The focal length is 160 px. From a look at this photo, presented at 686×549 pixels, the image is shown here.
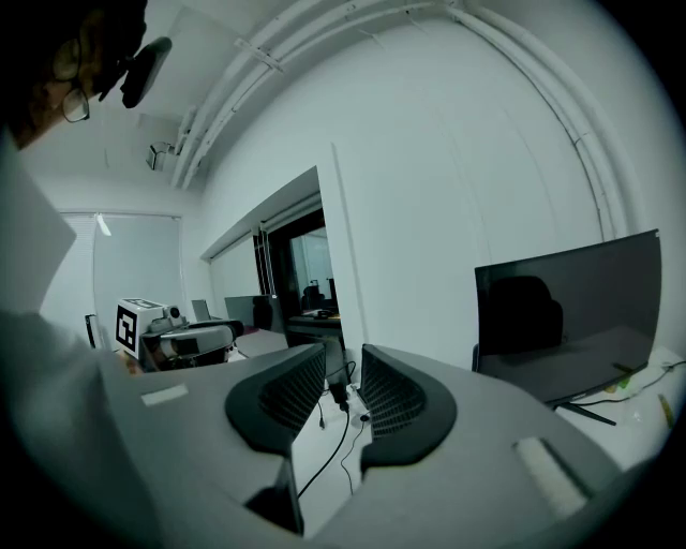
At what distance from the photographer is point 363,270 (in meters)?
0.628

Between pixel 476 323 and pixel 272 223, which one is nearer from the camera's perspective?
pixel 476 323

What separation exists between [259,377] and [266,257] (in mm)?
1308

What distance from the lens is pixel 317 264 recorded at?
102.3 centimetres

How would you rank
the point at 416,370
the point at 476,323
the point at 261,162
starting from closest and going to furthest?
the point at 416,370 < the point at 476,323 < the point at 261,162

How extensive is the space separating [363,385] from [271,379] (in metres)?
0.062

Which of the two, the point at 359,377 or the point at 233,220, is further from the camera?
the point at 233,220

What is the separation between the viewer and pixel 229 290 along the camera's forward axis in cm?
159.4

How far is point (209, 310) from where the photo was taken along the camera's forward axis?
183.2 cm

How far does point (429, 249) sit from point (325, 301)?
0.705 metres

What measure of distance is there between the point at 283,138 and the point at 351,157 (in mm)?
591

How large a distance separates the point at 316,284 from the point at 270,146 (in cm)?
102.4

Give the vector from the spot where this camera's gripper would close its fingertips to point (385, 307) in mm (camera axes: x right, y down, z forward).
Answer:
(166, 84, 488)

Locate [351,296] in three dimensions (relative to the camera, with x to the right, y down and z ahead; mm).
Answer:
(31, 101, 636)

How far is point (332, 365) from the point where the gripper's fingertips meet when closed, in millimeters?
589

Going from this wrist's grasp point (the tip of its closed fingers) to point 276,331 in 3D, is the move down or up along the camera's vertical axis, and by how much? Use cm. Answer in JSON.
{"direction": "down", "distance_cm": 17.2}

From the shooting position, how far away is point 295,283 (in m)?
1.152

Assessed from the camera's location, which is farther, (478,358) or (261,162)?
(261,162)

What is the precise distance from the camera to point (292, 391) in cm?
7.3

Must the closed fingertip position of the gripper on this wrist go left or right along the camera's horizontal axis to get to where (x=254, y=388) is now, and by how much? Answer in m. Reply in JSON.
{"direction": "left", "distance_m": 0.030}

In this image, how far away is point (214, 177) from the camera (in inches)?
60.70

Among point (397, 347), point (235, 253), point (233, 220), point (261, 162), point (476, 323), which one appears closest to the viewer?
point (476, 323)

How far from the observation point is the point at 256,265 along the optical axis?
125.9 centimetres

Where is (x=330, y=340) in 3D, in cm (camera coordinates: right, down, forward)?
(-4.9, 26.8, 59.6)

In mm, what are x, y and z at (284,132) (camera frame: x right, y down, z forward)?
(-386, -913, 838)

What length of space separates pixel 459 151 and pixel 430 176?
14.8 cm

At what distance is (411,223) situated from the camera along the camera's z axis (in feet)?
1.749
